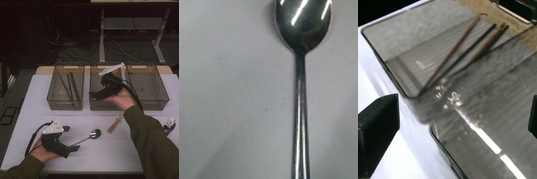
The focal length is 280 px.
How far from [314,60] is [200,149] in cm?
8.1

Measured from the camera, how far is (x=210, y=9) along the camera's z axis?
177 mm

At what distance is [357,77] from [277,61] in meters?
0.05

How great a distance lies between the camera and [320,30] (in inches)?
6.68

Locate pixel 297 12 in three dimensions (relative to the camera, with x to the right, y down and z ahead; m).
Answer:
(0.018, -0.047, 0.170)

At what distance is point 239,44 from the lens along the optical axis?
16.5 centimetres

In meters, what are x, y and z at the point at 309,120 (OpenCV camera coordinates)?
(0.021, 0.015, 0.144)

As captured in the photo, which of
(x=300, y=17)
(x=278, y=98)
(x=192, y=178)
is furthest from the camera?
(x=300, y=17)

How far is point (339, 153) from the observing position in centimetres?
13.6

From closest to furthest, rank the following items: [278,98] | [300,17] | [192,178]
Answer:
[192,178]
[278,98]
[300,17]

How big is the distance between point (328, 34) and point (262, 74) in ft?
0.18

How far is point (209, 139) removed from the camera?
132mm

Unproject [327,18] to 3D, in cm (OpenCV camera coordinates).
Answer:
(3.7, -4.4, 17.3)

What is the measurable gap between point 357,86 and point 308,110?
35 millimetres

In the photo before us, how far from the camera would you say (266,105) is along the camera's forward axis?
0.14 metres

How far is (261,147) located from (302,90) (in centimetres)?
3.9

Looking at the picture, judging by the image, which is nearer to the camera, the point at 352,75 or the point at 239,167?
the point at 239,167

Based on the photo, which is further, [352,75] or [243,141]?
[352,75]

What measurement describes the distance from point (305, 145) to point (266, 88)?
0.04 metres

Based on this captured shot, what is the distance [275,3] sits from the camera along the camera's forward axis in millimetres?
188

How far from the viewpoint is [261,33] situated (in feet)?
0.56

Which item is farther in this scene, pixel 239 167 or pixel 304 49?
pixel 304 49

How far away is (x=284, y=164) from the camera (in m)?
0.13
